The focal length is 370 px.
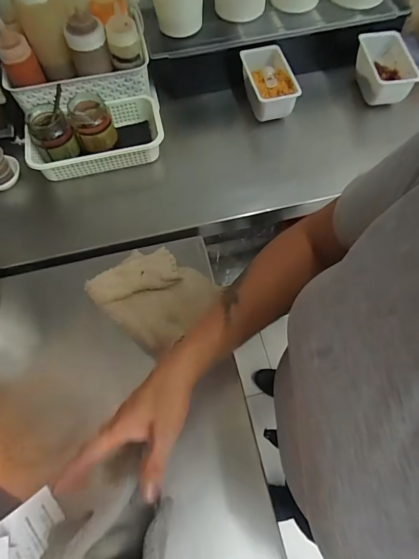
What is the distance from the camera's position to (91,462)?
0.355 meters

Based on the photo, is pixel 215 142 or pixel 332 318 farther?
pixel 215 142

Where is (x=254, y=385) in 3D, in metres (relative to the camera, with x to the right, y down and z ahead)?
(0.151, 0.354, 1.241)

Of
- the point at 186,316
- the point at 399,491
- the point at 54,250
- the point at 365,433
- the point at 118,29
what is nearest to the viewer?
the point at 399,491

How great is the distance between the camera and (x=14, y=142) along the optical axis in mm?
681

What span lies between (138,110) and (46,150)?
0.593 feet

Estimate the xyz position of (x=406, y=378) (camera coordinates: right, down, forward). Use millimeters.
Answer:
(115, 58, 218)

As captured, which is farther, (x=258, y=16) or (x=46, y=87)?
(x=258, y=16)

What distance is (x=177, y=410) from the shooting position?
0.362m

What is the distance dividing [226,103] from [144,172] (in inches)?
8.09

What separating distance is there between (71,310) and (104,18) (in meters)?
0.463

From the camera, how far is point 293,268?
15.68 inches

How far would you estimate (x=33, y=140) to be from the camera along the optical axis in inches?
23.73

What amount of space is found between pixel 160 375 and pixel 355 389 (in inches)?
7.40

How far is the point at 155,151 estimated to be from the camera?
626 mm

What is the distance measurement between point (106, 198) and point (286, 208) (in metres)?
0.325

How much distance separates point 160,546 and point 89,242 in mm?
563

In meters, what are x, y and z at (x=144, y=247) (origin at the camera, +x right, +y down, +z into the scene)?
(-0.100, -0.048, 0.569)

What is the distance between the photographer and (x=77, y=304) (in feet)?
1.973

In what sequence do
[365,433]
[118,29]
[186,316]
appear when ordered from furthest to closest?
[118,29], [186,316], [365,433]

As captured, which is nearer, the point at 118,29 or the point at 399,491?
the point at 399,491

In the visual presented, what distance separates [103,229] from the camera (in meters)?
0.737

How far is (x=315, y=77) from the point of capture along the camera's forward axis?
74.7 centimetres
